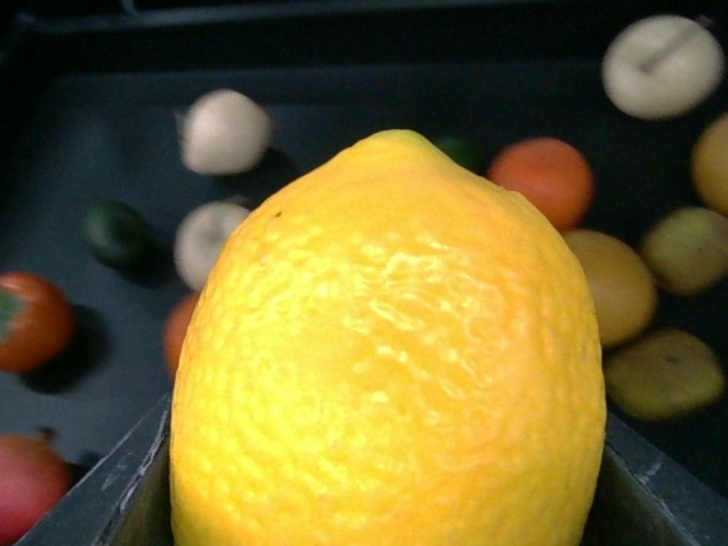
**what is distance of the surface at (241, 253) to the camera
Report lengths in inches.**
3.2 in.

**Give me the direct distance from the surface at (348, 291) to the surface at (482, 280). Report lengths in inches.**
0.6 in.

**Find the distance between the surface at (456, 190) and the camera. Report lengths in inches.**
3.1 in.

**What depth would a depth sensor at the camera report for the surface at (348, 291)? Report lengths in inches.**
2.8 in.

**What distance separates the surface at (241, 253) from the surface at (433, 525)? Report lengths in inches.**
1.7 in.

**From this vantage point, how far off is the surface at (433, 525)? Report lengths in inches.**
2.6 in.

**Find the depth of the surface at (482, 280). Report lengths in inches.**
2.9 in.

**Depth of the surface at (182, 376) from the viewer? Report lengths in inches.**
3.3 in.

